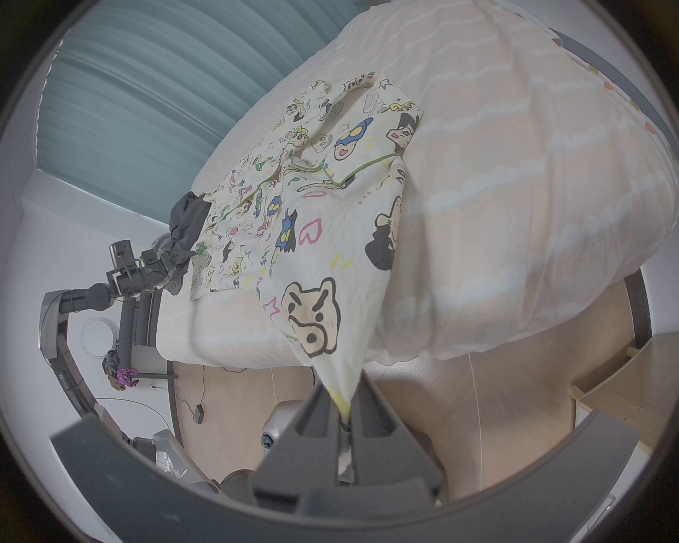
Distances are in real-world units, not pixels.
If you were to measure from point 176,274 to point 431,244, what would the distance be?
2.524 ft

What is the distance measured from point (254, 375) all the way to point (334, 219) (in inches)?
40.48

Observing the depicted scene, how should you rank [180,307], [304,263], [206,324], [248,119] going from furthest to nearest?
1. [248,119]
2. [180,307]
3. [206,324]
4. [304,263]

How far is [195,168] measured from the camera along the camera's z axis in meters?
1.414

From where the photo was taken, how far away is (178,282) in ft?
1.730

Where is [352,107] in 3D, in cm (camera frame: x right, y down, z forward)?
(2.2, -25.8, 22.9)

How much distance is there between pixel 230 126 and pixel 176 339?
1701mm

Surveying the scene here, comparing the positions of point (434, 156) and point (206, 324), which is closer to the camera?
point (434, 156)

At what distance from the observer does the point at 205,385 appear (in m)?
1.126

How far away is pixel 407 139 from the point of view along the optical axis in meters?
0.152

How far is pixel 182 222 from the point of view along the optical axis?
54.1 centimetres

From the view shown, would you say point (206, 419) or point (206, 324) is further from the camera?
point (206, 419)

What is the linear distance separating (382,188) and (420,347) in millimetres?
135

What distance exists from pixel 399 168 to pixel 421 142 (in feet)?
0.160

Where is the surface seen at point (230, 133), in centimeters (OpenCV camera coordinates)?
(-72.7, -93.1, 94.0)

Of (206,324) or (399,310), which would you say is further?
(206,324)

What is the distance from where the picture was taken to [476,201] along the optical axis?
4.56 inches

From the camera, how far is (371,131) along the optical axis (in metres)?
0.157

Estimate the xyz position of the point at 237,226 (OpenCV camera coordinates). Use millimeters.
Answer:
(-202, -89, 332)

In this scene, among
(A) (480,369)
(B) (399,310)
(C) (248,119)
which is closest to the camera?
(B) (399,310)

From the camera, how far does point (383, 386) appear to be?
20.31 inches

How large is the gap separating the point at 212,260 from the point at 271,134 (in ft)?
1.100

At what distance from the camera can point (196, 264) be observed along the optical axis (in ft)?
1.384
